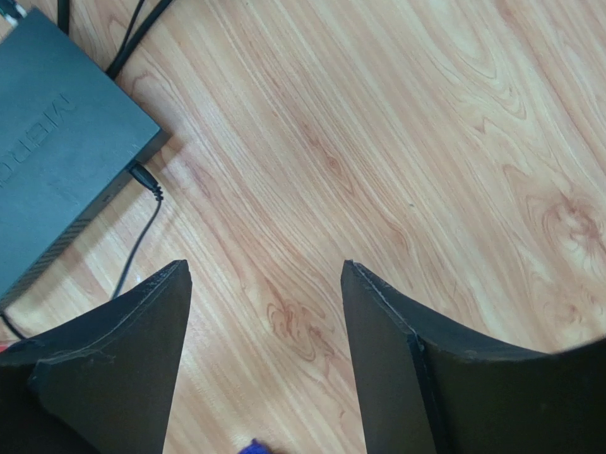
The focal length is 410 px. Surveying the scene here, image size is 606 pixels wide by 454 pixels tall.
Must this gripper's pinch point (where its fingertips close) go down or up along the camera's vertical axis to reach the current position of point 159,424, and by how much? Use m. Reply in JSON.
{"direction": "down", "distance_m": 0.036}

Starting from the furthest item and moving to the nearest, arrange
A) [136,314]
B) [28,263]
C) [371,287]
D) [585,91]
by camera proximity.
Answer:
[585,91] → [28,263] → [371,287] → [136,314]

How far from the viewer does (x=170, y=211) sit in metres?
0.255

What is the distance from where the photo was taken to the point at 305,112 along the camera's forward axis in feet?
0.850

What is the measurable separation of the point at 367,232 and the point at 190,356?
0.461 feet

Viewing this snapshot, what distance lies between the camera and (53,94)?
0.217 m

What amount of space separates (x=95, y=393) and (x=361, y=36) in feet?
0.833

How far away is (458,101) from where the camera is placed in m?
0.266

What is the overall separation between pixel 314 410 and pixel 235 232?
0.128 m

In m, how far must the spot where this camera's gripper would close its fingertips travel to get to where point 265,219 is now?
0.114

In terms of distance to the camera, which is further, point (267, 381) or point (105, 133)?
point (267, 381)

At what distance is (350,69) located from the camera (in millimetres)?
260

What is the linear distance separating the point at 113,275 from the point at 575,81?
1.049 ft

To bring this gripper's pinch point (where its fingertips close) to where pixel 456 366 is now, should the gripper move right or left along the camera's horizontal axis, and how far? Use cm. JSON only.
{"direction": "right", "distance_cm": 3.6}

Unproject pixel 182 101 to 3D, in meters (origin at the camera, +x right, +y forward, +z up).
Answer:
(-0.077, 0.252, 0.080)

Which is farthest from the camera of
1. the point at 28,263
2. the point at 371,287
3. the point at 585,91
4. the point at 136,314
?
the point at 585,91

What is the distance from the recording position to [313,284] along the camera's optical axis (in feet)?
0.869

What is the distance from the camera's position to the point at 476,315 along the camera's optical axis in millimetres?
274

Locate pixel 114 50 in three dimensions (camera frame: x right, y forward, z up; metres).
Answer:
(-0.120, 0.247, 0.112)

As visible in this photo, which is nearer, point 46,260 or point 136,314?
point 136,314

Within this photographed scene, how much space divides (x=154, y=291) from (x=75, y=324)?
0.026m

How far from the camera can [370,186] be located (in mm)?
264

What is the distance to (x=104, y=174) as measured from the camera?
0.222m

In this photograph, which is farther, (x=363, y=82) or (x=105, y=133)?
(x=363, y=82)

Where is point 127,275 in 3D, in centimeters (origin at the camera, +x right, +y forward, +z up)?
(-11.5, 25.5, -3.2)

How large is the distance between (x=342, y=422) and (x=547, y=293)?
6.21 inches

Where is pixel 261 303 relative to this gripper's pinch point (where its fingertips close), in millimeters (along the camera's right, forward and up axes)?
(-13, 114, -33)
